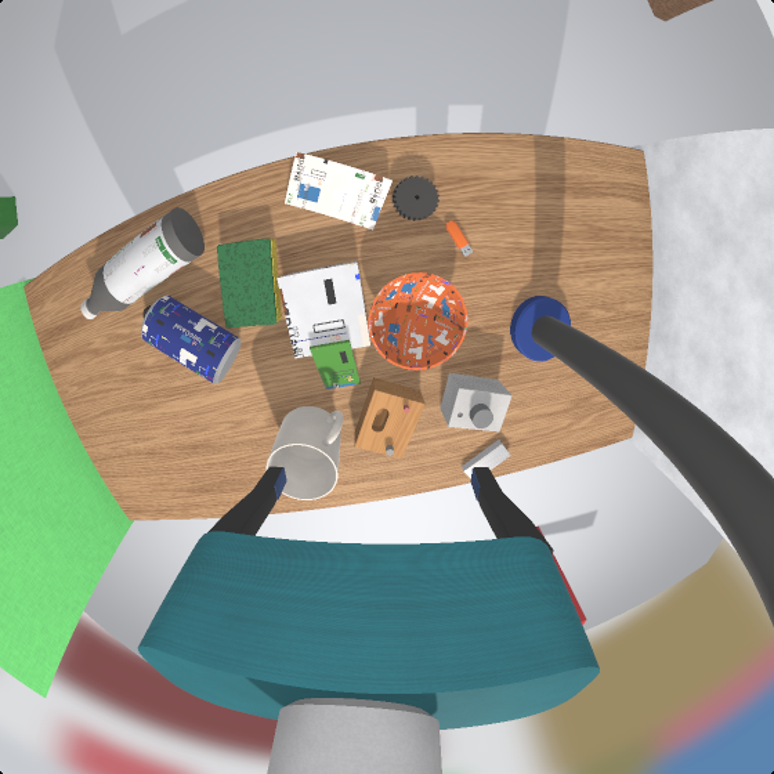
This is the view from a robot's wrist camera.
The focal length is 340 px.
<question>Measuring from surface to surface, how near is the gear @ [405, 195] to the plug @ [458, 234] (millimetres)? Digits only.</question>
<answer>21</answer>
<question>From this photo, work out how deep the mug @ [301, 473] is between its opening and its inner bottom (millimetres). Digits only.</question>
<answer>86</answer>
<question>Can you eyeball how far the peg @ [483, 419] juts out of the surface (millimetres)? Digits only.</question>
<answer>16</answer>
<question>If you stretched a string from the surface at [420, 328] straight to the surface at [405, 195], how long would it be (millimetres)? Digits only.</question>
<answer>165</answer>
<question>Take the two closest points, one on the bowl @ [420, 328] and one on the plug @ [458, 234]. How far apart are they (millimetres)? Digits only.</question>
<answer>55</answer>
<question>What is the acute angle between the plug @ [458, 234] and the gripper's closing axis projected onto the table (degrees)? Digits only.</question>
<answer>57</answer>
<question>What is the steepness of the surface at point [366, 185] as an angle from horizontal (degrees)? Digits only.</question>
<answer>28</answer>
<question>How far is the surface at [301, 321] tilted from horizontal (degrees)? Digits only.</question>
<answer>0</answer>
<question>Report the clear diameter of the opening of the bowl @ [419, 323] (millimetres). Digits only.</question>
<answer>106</answer>
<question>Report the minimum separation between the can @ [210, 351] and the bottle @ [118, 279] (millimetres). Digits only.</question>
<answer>17</answer>
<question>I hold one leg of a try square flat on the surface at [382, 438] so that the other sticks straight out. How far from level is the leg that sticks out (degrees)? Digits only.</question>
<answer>87</answer>
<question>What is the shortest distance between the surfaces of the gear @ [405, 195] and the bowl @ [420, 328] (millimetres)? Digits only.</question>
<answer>65</answer>
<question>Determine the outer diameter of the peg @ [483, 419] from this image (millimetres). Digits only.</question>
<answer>28</answer>
